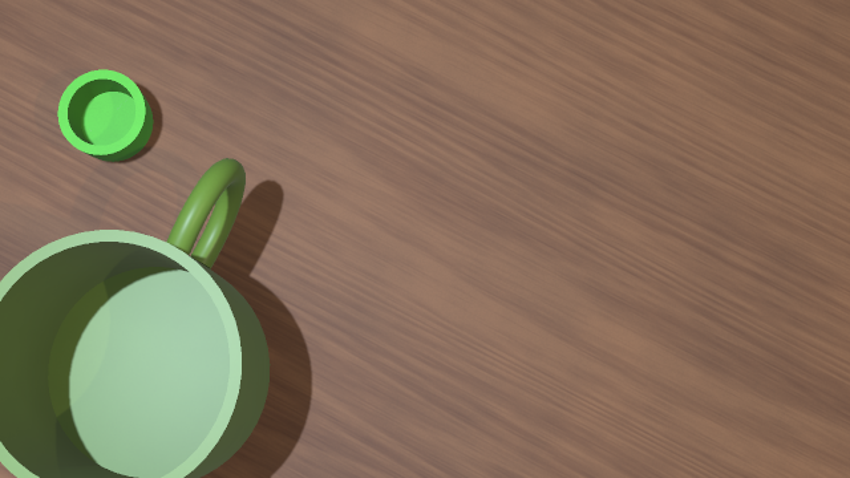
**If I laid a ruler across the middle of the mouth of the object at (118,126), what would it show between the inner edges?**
1.1 in

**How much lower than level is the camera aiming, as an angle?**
82 deg

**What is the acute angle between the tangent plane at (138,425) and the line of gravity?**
90 deg

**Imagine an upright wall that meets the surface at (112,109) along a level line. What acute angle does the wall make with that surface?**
90 deg

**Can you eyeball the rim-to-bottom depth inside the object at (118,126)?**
0.7 in

